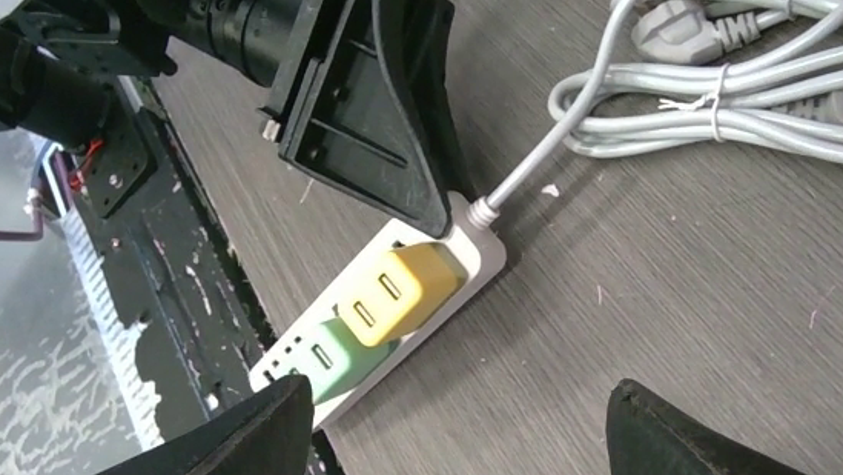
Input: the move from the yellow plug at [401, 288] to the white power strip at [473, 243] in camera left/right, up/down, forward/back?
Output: Right: 3.1cm, up: 2.2cm and forward: 3.0cm.
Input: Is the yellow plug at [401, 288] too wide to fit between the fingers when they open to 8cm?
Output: No.
